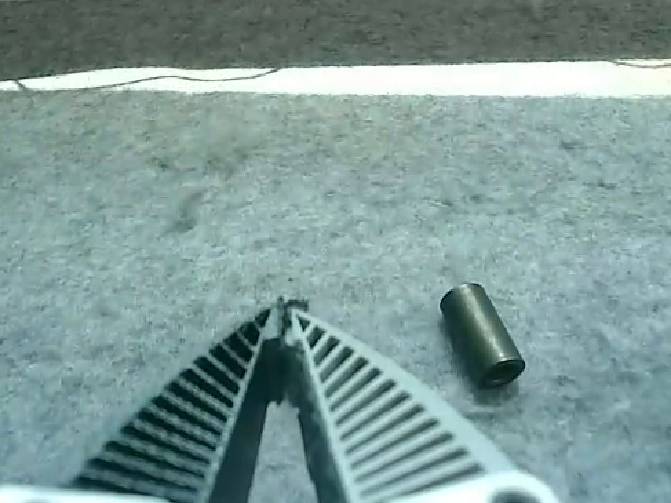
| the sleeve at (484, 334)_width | 2.0 cm |
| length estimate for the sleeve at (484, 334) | 3.8 cm |
